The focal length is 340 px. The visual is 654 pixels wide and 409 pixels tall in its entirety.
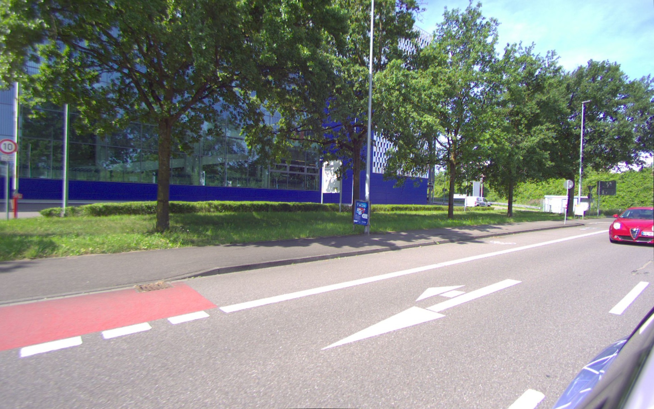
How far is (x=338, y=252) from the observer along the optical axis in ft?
29.8

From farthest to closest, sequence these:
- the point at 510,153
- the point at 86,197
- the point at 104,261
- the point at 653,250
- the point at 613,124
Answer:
the point at 613,124 → the point at 86,197 → the point at 510,153 → the point at 653,250 → the point at 104,261

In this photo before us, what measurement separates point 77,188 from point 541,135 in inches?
1478

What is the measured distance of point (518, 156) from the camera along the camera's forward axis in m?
22.9

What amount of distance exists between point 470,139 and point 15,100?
85.2ft

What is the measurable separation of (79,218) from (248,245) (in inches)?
403

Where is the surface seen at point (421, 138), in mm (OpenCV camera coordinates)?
(7083, -4313, 24324)

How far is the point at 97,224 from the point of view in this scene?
13.9 m

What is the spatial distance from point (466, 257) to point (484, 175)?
2817 cm

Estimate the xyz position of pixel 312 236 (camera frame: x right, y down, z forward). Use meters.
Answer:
(-0.33, 1.19, 11.63)

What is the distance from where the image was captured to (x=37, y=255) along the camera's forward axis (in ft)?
23.1

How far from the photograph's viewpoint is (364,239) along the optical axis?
11.4 meters

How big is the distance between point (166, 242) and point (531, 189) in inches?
3083

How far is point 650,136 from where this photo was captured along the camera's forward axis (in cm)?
2935

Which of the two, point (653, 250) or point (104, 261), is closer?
point (104, 261)

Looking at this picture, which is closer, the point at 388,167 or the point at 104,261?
the point at 104,261

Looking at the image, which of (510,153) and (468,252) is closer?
(468,252)

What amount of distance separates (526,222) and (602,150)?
1840cm

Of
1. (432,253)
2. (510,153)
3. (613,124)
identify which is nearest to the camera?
(432,253)

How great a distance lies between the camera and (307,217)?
2073cm

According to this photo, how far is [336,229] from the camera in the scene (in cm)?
1299

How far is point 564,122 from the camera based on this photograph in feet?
105

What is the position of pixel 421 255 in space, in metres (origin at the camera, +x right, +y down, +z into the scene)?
(2.75, 1.46, 9.41)
